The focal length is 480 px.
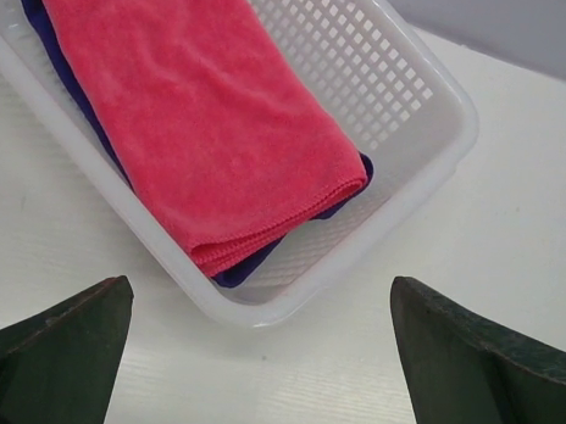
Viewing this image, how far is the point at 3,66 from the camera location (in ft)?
0.862

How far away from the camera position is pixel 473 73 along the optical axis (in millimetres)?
539

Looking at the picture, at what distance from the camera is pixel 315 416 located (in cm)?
34.4

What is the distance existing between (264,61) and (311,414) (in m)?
0.275

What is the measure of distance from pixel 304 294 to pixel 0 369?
20.1 cm

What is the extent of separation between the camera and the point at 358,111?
1.393 feet

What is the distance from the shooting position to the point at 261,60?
387 millimetres

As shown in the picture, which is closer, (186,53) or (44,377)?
(44,377)

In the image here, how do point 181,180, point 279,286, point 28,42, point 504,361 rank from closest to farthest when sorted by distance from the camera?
point 504,361
point 279,286
point 181,180
point 28,42

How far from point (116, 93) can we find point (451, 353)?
0.323 m

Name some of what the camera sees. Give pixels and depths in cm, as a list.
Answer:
- pink-red towel (190, 106): 36.4 cm
- dark purple towel (249, 267): 34.5 cm
- white basket (410, 82): 38.4 cm

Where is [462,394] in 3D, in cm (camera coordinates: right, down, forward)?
(3.6, 3.7, 9.4)

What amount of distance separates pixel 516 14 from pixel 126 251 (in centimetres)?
46.8

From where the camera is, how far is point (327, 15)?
0.406 metres

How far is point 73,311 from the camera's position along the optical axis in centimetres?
11.0

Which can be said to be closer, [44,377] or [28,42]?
[44,377]

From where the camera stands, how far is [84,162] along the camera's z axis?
0.848ft

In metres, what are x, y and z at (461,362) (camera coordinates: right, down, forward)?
(0.036, 0.030, 0.095)
